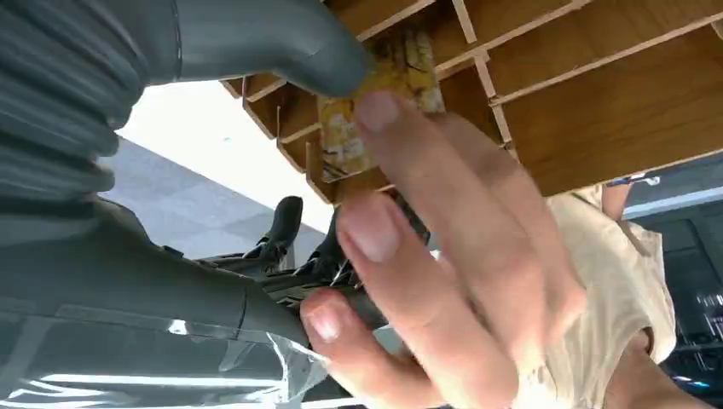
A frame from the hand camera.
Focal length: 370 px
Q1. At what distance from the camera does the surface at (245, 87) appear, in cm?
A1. about 16.8 cm

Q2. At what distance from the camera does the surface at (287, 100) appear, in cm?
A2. about 18.4 cm

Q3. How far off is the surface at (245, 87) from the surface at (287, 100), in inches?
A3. about 0.9 in

